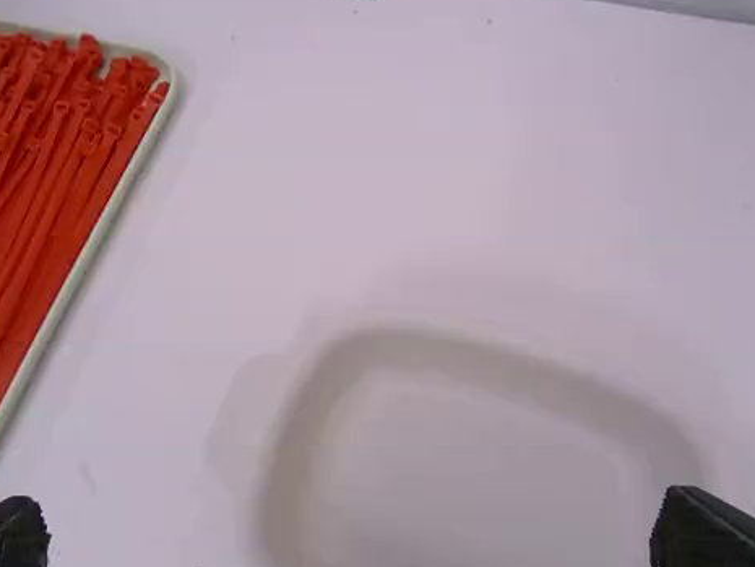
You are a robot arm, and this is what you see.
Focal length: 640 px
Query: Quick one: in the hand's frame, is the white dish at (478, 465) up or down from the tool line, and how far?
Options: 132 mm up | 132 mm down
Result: 132 mm down
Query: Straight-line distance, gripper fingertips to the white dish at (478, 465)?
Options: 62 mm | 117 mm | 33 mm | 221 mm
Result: 221 mm
